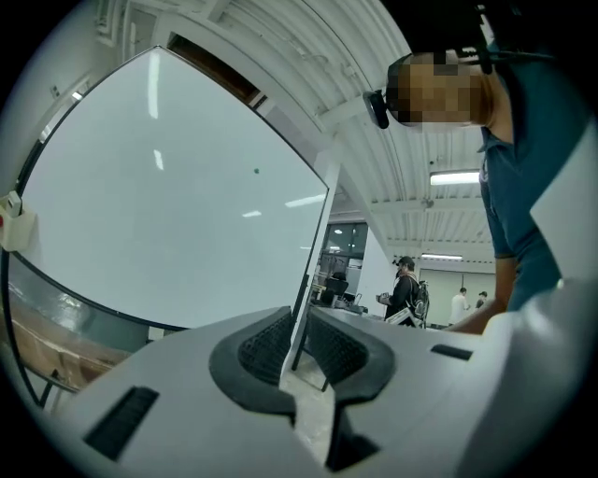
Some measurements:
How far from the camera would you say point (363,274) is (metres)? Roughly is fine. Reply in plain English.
It's roughly 4.6 metres from the lens.

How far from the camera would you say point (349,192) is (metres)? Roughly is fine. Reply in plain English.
It's roughly 2.1 metres from the lens.

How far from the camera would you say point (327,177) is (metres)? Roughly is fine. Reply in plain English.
It's roughly 1.3 metres from the lens.

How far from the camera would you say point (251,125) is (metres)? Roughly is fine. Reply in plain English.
It's roughly 0.5 metres from the lens.

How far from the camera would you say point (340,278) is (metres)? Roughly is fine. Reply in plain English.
It's roughly 2.8 metres from the lens.

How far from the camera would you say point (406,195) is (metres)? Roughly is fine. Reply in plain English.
It's roughly 2.0 metres from the lens.

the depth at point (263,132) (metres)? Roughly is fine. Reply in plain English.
The camera is 0.5 metres from point (263,132).

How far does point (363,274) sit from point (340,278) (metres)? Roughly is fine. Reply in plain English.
Estimated: 2.4 metres.

